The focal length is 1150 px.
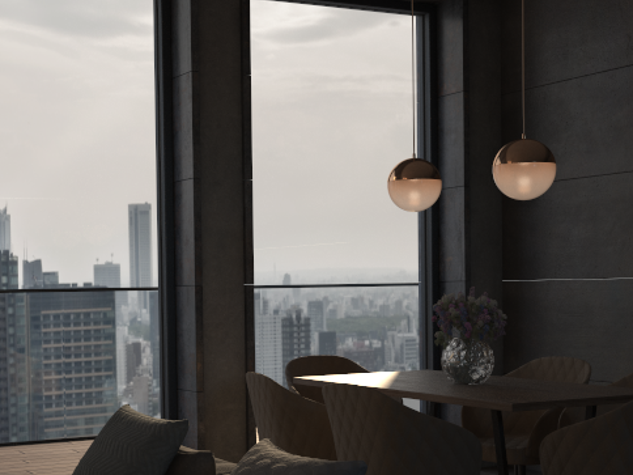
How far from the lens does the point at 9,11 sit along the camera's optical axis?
20.5 ft

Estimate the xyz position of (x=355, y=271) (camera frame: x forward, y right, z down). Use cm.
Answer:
(739, 24, 22)

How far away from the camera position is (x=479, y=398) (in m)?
4.29

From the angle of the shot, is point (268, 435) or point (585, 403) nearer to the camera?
point (585, 403)

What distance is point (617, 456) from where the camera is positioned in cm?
390

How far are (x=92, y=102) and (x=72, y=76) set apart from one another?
0.18 meters

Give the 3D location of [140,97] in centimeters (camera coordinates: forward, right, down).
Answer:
(665, -101, -80)

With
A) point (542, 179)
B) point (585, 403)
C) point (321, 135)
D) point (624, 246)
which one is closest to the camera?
point (585, 403)

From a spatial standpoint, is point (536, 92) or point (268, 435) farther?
point (536, 92)

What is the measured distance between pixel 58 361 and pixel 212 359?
2.87 feet

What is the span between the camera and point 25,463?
618cm

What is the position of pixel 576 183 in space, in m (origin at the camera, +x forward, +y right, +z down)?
(7.16, 1.53, -0.31)

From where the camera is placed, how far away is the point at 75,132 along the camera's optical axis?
6427mm

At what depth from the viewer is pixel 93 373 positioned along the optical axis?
6.41m

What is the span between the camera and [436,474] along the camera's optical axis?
4.13 meters

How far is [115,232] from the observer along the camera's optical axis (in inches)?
257

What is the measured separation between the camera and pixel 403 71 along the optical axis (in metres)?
7.66

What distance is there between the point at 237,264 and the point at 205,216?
1.11 feet

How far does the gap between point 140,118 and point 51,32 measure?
2.28ft

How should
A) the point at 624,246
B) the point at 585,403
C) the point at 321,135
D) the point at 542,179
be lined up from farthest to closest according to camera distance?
the point at 321,135
the point at 624,246
the point at 542,179
the point at 585,403

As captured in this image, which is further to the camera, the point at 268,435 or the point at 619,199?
the point at 619,199

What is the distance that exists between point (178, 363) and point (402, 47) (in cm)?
257

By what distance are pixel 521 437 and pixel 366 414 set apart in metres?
1.52
